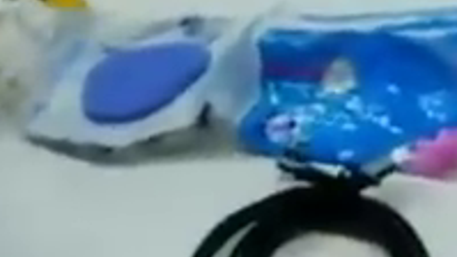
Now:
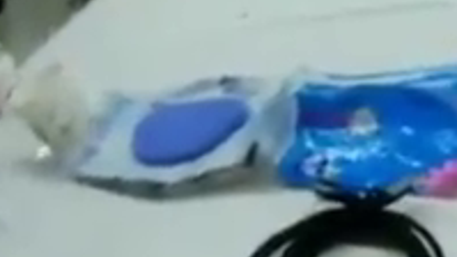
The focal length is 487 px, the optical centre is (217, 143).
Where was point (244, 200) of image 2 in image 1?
[200, 167]
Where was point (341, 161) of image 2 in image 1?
[311, 125]
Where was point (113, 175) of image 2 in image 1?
[62, 136]
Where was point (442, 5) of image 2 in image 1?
out of view
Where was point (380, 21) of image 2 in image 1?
out of view
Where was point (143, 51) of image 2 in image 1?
out of view
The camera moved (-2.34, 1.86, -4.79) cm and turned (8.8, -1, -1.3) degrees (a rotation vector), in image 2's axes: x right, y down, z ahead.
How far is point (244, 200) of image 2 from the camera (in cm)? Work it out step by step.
Same point in image 1: (200, 167)
Lens distortion: small
With the camera's turn undone = (200, 167) rotated by (-8.8, 1, 1.3) degrees = (207, 243)
Disparity in y = 243 - 200 = 43 px
Pixels from centre = 243 - 143 = 100 px
Depth = (focal length · move down - pixels from centre · move ahead) / disparity = (487 · 1.86 - 100 · (-4.79)) / 43 = (905.82 - (-479)) / 43 = 1384.82 / 43 = 32.2 cm
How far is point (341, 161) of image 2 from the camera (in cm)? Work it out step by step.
Same point in image 1: (311, 125)
Lens distortion: small
With the camera's turn undone = (311, 125) rotated by (-8.8, 1, 1.3) degrees = (320, 202)
Disparity in y = 202 - 161 = 41 px
Pixels from centre = 202 - 143 = 59 px
Depth = (focal length · move down - pixels from centre · move ahead) / disparity = (487 · 1.86 - 59 · (-4.79)) / 41 = (905.82 - (-282.61)) / 41 = 1188.43 / 41 = 29.0 cm
